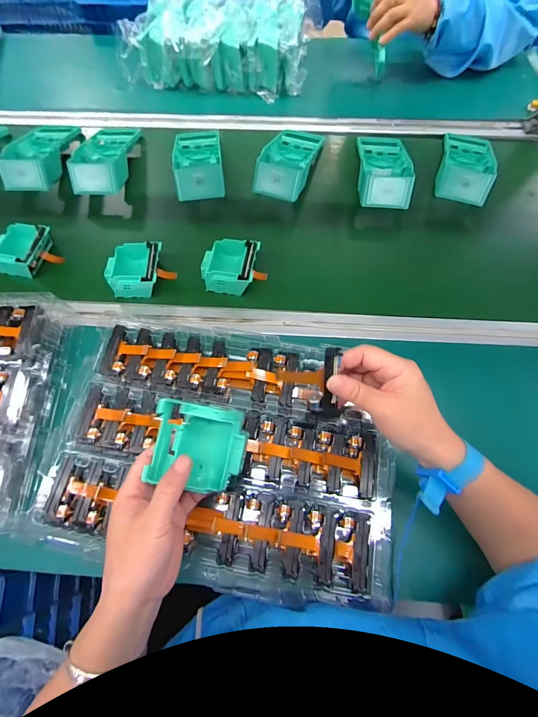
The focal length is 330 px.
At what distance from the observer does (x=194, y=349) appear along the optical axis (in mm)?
420

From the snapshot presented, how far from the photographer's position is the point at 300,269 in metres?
0.56

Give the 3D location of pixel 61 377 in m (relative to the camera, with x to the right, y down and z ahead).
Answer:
(-0.268, 0.025, 0.432)

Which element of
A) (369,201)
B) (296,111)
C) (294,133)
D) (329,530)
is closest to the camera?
(329,530)

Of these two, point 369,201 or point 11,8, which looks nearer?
point 369,201

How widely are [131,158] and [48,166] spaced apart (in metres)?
0.14

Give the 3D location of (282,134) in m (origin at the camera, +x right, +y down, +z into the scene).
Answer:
(0.026, -0.419, 0.627)

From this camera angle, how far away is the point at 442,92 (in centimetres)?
73.7

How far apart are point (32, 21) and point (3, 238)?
4.905 ft

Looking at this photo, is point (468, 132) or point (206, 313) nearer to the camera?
point (206, 313)

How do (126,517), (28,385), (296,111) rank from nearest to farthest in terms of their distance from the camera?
(126,517) → (28,385) → (296,111)

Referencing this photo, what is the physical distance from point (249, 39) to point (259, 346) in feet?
2.08

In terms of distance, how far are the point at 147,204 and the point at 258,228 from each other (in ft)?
0.68

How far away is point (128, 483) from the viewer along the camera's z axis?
28.5 centimetres

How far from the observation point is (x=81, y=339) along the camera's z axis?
46.9 cm

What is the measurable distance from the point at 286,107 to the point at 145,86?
12.26 inches

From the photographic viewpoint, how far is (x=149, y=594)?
255 mm

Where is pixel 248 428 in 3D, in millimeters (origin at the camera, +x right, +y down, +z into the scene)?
(-24, 81, 385)

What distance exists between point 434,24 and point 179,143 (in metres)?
0.55

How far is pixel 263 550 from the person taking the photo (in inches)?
13.15

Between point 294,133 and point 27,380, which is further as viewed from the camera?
point 294,133

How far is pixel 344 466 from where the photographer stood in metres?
0.36

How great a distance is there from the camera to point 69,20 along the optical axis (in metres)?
1.32
